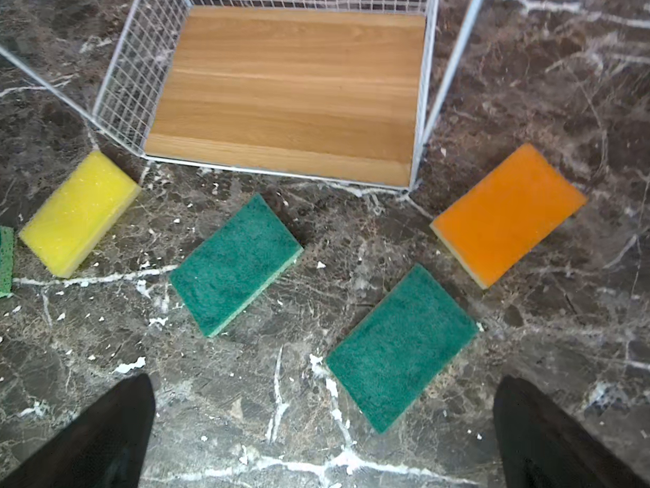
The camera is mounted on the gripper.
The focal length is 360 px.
Looking at this picture, how long is the dark green scouring sponge at <415, 331>? (in centimeters) Reply in plain English. Answer: 11.4 cm or so.
How far from the camera would you say the dark green scouring sponge at <415, 331> is? (in centimeters) Reply in plain English. Answer: 30.4 cm from the camera.
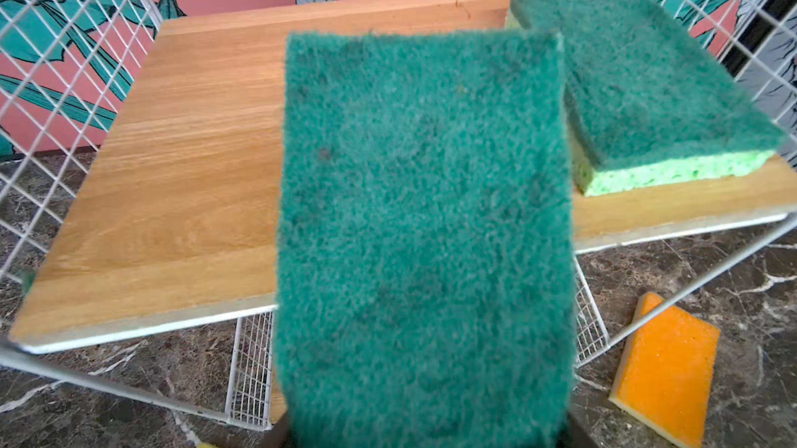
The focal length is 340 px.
Looking at this picture, how long is the yellow sponge at <666, 370>? (in centimeters) Reply in plain English. Answer: 11.6 cm or so.
How far from the camera would you say the dark green sponge at <450, 121> is? (in centimeters) Reply in plain English. Answer: 6.9 cm from the camera.
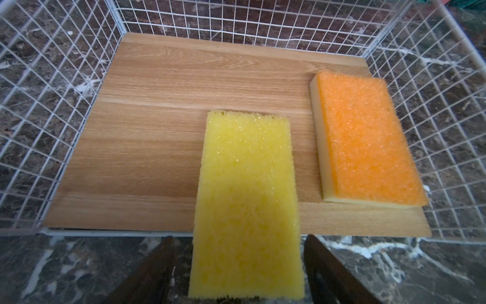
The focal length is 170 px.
Looking at this picture, how long is the orange sponge at <368, 169>? (in centimeters) Reply in plain English. Answer: 11.5 cm or so.
How far from the camera would you say the bottom board is? (in centimeters) Reply in plain English. Answer: 13.1 cm from the camera.
